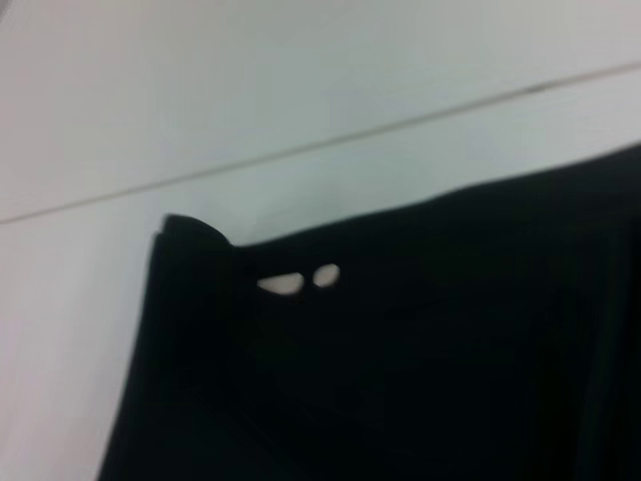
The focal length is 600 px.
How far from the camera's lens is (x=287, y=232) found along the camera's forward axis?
34.2 centimetres

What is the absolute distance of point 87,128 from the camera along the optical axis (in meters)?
0.539

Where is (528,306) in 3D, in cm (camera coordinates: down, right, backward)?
(2.7, 8.4, -25.4)

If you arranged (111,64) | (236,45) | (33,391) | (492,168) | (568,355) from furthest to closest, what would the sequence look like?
(111,64) → (236,45) → (33,391) → (492,168) → (568,355)

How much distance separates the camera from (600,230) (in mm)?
249

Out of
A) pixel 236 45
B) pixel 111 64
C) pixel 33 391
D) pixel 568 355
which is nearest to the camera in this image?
pixel 568 355

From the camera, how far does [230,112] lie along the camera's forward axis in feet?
1.415

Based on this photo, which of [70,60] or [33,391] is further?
[70,60]

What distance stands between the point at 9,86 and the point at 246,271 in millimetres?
512

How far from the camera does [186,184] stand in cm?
41.9

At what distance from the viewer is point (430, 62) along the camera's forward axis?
34.8cm

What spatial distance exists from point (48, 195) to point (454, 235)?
14.94 inches

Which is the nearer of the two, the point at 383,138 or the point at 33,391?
the point at 383,138

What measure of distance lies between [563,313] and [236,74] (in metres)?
0.304

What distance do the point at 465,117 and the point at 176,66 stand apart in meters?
0.288

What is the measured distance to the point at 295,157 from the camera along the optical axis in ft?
1.215

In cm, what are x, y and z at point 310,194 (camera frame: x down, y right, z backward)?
(-2.7, -0.9, -34.7)

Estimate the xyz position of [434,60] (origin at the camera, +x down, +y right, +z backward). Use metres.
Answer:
(-0.103, 0.061, -0.346)

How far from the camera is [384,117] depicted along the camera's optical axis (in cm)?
34.6

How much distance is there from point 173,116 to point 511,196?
0.955 ft

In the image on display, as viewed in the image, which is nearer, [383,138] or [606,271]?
[606,271]

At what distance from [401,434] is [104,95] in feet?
1.417

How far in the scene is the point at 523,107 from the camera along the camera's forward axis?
298mm
